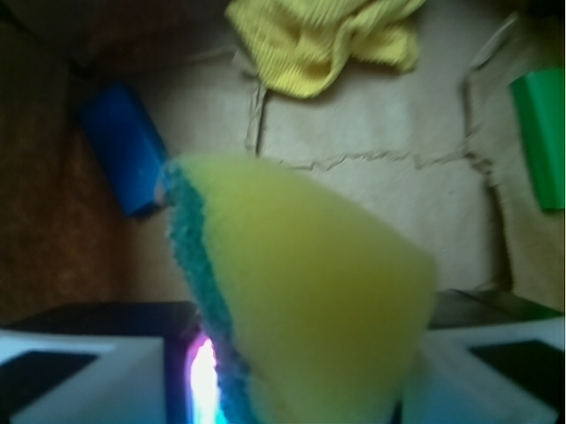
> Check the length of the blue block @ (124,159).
6.6 cm
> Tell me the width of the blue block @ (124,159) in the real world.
3.3 cm
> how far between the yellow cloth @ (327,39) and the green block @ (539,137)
10.5 cm
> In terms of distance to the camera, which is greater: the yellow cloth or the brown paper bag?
The brown paper bag
